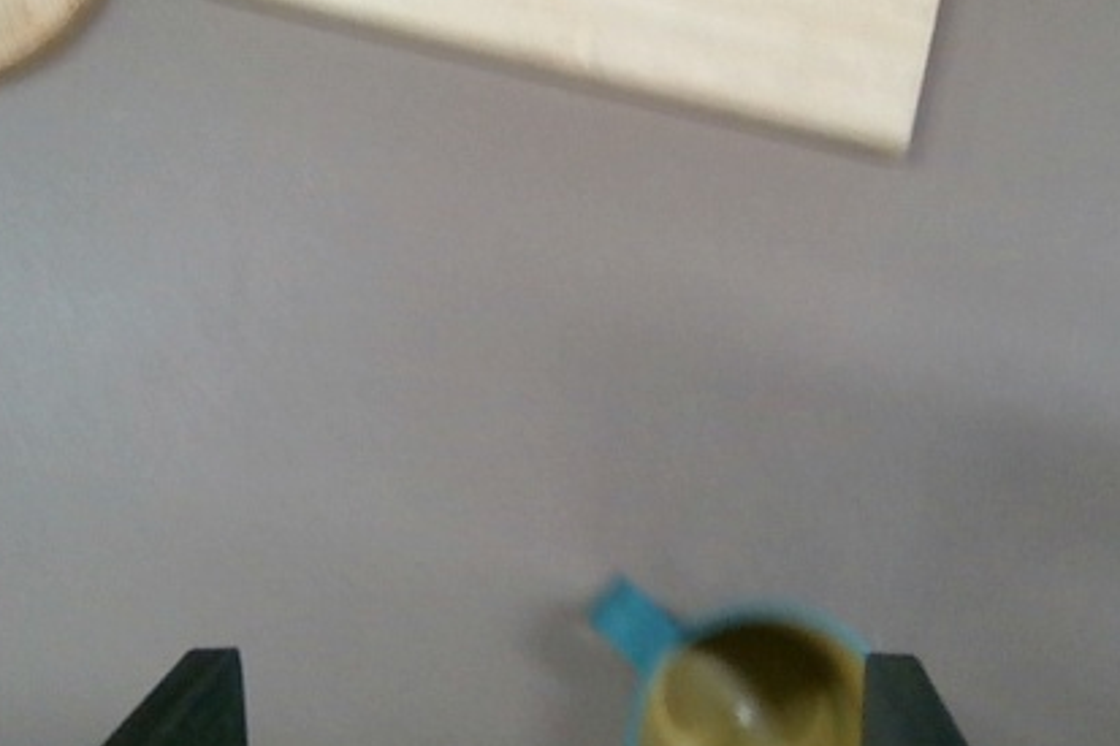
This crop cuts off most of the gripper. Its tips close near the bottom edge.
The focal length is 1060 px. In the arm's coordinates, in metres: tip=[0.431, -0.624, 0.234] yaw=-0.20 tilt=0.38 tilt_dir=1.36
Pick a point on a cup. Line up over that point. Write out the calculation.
Cup: pixel (747, 722)
Going straight down, the gripper lands at: (593, 668)
Gap right in the image ≈ 0.055 m
Gap up in the image ≈ -0.019 m
Image right, in the arm's axes = (cos(yaw), sin(yaw)) = (cos(-0.20), sin(-0.20)) = (0.980, -0.199)
Image up, in the arm's axes = (-sin(yaw), cos(yaw)) = (0.199, 0.980)
Move = gap right · image right + gap up · image up = 0.055 · (0.980, -0.199) + (-0.019) · (0.199, 0.980) = (0.050, -0.030) m
Target = tip + move = (0.431, -0.624) + (0.050, -0.030) = (0.481, -0.654) m
Length of the move = √(0.050² + (-0.030)²) = 0.058 m
Already lined up (within 0.02 m)? 0.058 ≥ 0.02, so no
